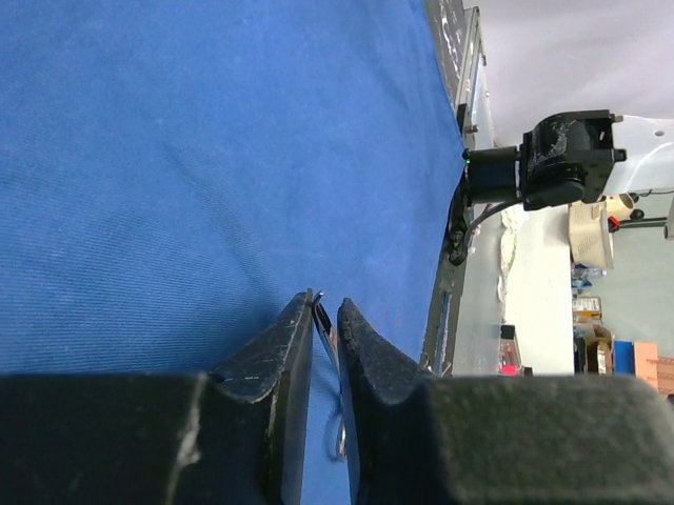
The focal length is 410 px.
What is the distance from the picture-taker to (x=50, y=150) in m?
0.089

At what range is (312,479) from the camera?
180 millimetres

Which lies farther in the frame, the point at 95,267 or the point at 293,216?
the point at 293,216

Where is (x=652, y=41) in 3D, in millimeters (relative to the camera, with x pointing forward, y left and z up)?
(585, -462, 306)

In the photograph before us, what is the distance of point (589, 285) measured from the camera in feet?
8.274

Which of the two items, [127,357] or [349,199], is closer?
[127,357]

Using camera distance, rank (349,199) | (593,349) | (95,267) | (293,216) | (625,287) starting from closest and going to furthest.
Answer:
(95,267) < (293,216) < (349,199) < (593,349) < (625,287)

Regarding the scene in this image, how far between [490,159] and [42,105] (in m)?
0.442

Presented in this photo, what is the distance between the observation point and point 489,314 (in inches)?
27.25

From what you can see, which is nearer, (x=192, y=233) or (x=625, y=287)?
(x=192, y=233)

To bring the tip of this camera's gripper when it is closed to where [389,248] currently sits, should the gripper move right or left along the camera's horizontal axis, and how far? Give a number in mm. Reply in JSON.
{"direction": "right", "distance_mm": 39}

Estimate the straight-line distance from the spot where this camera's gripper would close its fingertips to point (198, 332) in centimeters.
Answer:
4.5

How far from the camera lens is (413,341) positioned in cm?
30.2

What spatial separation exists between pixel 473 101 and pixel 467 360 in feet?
1.177

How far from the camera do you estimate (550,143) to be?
0.405 m

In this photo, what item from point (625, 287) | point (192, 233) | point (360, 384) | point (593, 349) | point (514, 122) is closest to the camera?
point (360, 384)

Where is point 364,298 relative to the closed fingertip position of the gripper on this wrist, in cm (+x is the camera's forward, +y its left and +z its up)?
(8.0, -2.2, -0.5)

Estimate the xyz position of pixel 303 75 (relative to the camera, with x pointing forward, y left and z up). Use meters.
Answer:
(0.180, 0.011, 0.079)

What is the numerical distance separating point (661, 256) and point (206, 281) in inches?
121.00

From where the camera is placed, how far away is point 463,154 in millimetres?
462

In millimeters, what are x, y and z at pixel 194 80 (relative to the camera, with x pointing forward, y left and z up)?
(126, 41, 54)

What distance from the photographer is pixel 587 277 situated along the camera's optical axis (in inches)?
100.91

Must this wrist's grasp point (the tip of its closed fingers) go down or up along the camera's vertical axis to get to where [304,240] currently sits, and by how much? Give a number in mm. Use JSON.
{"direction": "up", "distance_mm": 25}

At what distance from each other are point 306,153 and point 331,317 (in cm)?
7.6

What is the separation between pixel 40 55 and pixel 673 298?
9.654 ft

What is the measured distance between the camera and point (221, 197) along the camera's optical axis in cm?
13.5

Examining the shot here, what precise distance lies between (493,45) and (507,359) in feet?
1.961
